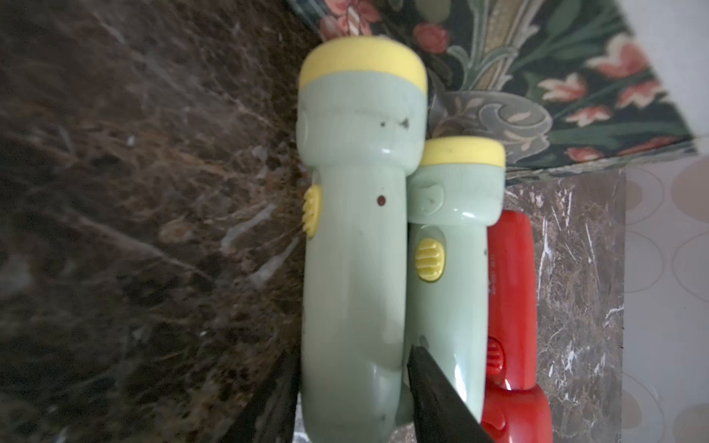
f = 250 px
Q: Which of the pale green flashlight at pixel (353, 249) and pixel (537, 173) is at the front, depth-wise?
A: the pale green flashlight at pixel (353, 249)
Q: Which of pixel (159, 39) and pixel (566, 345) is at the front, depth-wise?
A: pixel (159, 39)
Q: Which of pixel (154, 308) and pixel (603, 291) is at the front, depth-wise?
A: pixel (154, 308)
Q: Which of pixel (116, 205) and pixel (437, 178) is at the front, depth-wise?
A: pixel (116, 205)
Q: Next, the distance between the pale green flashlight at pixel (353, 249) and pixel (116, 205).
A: It's about 7.0 centimetres.
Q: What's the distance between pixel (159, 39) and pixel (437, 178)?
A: It comes to 10.4 centimetres.
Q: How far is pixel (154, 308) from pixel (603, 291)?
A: It comes to 46.0 centimetres.
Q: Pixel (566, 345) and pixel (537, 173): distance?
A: My estimate is 21.9 centimetres.
